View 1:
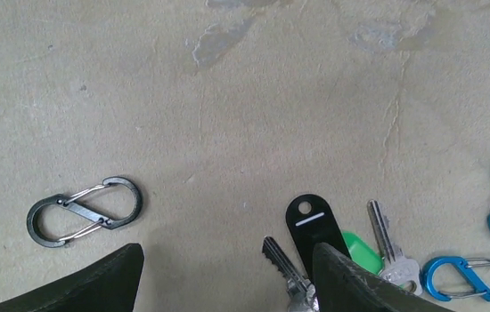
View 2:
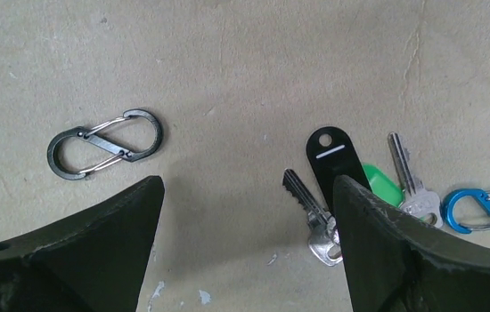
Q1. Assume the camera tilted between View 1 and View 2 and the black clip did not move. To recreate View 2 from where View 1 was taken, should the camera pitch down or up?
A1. down

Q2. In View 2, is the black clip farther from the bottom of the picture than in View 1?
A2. yes

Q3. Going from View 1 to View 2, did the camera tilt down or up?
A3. down

